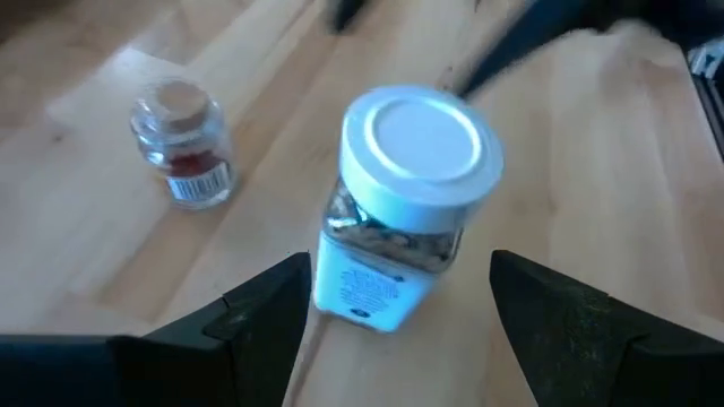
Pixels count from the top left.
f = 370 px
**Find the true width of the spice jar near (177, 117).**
around 1.5 in

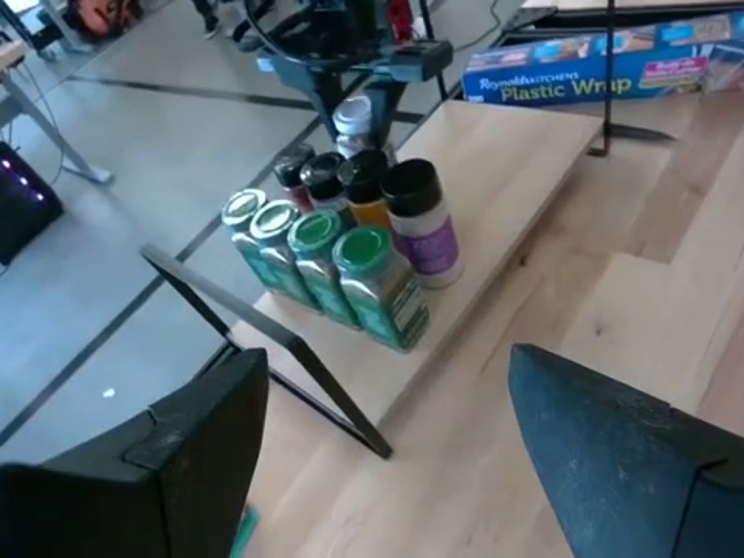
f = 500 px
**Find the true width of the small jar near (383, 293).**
around 2.0 in

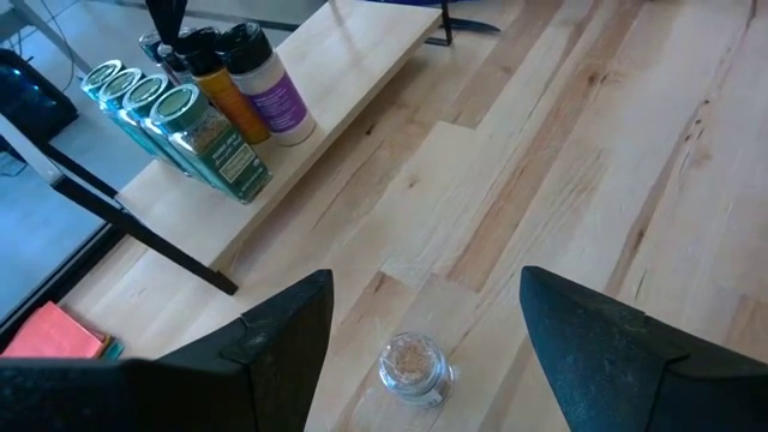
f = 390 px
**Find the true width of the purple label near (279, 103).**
around 1.7 in

